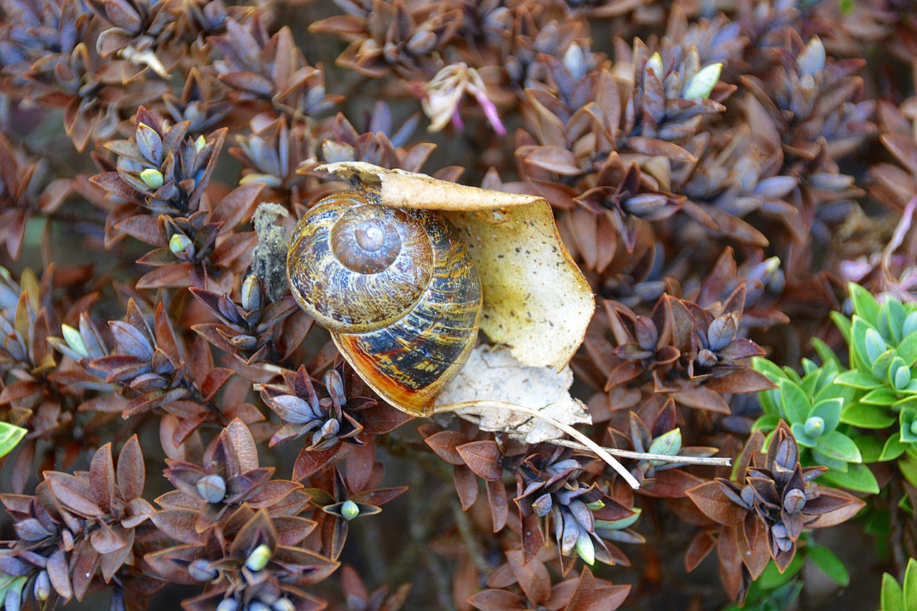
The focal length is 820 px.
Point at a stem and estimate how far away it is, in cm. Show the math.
Pixel: (549, 421)
Edges: (438, 407), (639, 483)
Span in the image = sqrt((639 - 438)^2 + (483 - 407)^2) = 215 px
Actual span: about 2.8 cm
Distance from the camera = focal length * actual span / span in the image = 820 * 2.8 / 215 = 10.7 cm
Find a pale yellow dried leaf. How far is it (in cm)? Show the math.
Pixel: (501, 261)
Edges: (342, 162), (584, 335)
Span in the image = sqrt((584 - 342)^2 + (335 - 162)^2) = 297 px
Actual span: about 4.1 cm
Distance from the camera = focal length * actual span / span in the image = 820 * 4.1 / 297 = 11.3 cm
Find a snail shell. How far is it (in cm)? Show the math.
Pixel: (388, 294)
Edges: (324, 198), (448, 379)
Span in the image = sqrt((448 - 324)^2 + (379 - 198)^2) = 219 px
Actual span: about 2.9 cm
Distance from the camera = focal length * actual span / span in the image = 820 * 2.9 / 219 = 10.9 cm
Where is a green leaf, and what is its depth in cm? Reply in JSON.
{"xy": [861, 344], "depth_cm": 11.5}
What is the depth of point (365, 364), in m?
0.107
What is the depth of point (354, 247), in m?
0.104
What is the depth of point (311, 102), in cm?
12.4
